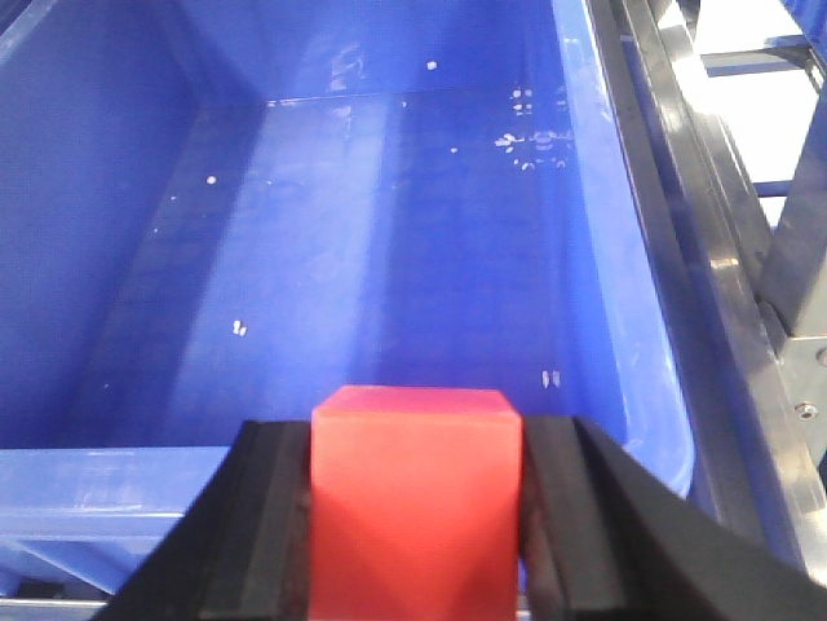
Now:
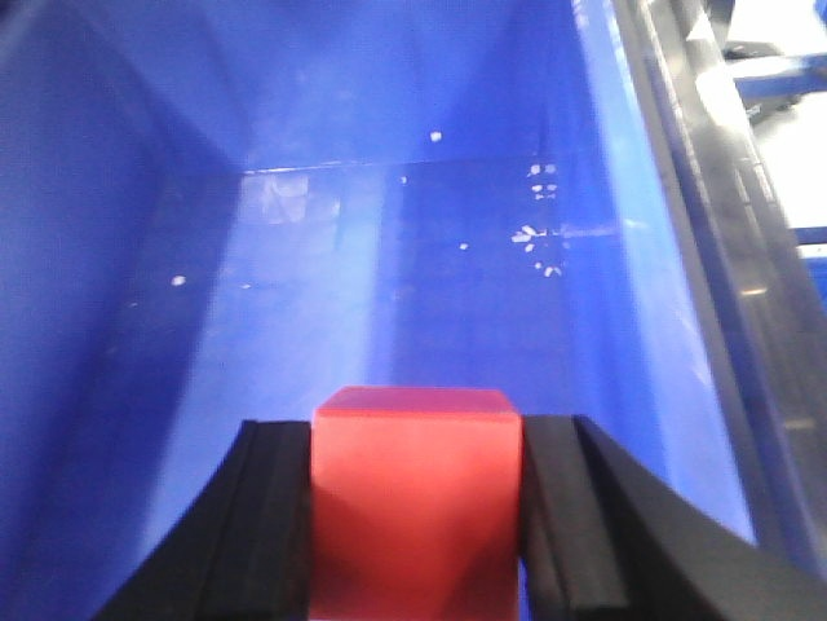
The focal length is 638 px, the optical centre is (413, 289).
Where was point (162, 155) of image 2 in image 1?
[198, 84]
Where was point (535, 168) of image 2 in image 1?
[516, 93]
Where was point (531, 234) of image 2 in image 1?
[511, 140]
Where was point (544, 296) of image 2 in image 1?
[520, 184]
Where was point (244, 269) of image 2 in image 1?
[267, 171]
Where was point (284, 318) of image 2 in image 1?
[300, 204]
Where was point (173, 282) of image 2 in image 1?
[206, 181]
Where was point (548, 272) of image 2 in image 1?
[524, 166]
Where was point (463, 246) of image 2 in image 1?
[453, 150]
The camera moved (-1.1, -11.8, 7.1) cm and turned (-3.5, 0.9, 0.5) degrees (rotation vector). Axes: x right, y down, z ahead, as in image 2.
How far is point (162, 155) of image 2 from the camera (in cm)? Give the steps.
Match in image 1: (198, 84)
Lens distortion: small
Corrected for the turn = (198, 84) rotated by (3.5, -0.9, -0.5) degrees = (180, 41)
Shift in y = 41 - 155 = -114 px
Pixels from centre = 41 - 289 = -248 px
Depth = (focal length * move down - pixels from centre * move ahead) / shift = (638 * (-11.8) - (-248) * 7.1) / (-114) = (-7528.4 - (-1760.8)) / (-114) = -5767.6 / (-114) = 50.6 cm
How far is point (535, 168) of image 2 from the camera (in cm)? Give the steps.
Match in image 1: (516, 93)
Lens distortion: small
Corrected for the turn = (516, 93) rotated by (3.5, -0.9, -0.5) degrees = (506, 49)
Shift in y = 49 - 168 = -119 px
Pixels from centre = 49 - 289 = -240 px
Depth = (focal length * move down - pixels from centre * move ahead) / shift = (638 * (-11.8) - (-240) * 7.1) / (-119) = (-7528.4 - (-1704)) / (-119) = -5824.4 / (-119) = 48.9 cm
